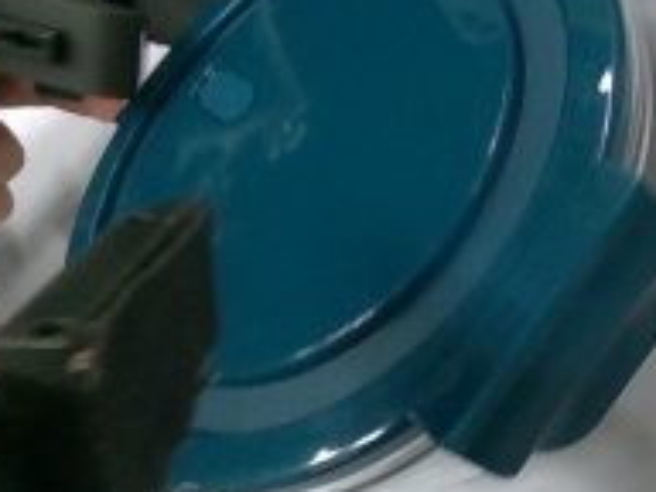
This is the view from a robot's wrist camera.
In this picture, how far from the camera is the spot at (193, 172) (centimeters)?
18.3 cm
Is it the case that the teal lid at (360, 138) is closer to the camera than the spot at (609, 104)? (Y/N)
N
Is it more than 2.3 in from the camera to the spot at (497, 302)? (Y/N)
Y
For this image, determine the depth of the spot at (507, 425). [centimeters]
10.6 cm
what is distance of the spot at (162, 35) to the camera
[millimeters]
261 mm
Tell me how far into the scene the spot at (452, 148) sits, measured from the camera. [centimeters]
13.2 cm
